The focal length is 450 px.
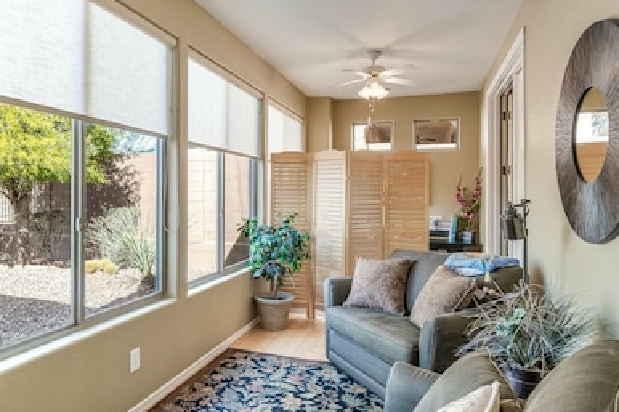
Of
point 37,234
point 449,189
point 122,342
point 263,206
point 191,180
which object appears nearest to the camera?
point 37,234

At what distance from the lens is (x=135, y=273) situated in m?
2.75

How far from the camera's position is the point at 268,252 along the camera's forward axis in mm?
4255

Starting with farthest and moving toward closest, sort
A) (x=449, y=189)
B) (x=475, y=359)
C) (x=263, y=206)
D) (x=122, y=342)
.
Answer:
(x=449, y=189) → (x=263, y=206) → (x=122, y=342) → (x=475, y=359)

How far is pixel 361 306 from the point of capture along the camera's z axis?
136 inches

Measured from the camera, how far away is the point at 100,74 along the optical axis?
2304mm

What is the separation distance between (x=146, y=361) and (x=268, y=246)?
1772 millimetres

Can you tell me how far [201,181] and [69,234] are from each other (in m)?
1.51

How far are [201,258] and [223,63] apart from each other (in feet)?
5.43

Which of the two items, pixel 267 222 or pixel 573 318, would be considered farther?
pixel 267 222

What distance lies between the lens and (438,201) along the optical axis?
6.23 m

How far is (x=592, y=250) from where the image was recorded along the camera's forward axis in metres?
1.97

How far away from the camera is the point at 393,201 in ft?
16.3

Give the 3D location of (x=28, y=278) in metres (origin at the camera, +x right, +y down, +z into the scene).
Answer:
(-1.33, 0.34, 1.99)

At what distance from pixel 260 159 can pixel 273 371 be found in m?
2.27

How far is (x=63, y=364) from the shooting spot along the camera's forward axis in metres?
2.04

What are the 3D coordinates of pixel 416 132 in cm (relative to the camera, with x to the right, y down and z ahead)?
(145, -103, 632)

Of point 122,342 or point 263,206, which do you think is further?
point 263,206

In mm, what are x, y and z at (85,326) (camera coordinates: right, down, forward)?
(-1199, 641, 2290)

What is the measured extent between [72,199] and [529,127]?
109 inches

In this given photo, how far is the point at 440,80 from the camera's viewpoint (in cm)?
547

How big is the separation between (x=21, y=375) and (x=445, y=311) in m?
2.30

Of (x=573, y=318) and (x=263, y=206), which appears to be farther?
(x=263, y=206)
